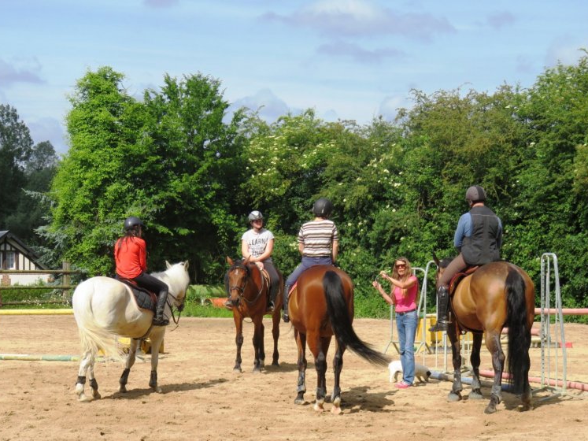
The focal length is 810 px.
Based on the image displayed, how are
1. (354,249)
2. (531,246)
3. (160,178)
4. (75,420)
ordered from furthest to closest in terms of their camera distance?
1. (160,178)
2. (354,249)
3. (531,246)
4. (75,420)

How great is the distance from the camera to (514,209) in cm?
2485

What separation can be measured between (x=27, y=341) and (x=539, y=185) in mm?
14838

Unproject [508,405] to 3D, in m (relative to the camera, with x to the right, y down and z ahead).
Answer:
(2.70, 2.34, 10.16)

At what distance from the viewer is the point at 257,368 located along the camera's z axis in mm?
13504

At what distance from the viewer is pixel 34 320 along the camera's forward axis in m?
27.8

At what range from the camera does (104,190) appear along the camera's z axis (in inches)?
1375

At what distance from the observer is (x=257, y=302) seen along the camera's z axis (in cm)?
1363

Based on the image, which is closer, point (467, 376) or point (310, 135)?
point (467, 376)

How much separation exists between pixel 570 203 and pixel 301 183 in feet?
42.5

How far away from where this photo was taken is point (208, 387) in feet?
39.2

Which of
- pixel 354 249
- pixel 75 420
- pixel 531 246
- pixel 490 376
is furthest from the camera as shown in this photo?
pixel 354 249

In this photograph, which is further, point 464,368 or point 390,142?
point 390,142

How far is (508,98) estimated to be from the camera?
26.5m

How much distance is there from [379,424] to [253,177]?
25975mm

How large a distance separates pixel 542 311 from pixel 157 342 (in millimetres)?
5342

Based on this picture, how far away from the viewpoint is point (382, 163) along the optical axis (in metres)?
29.2

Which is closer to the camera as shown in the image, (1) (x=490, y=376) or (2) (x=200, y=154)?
(1) (x=490, y=376)

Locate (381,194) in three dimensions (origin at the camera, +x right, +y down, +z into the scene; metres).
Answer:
(3.20, -0.94, 29.59)

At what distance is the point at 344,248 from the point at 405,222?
3463mm

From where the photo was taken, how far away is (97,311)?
34.1 feet

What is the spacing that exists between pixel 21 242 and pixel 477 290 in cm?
6178

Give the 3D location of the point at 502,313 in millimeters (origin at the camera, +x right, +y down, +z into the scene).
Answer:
(2497, 1107, 9648)
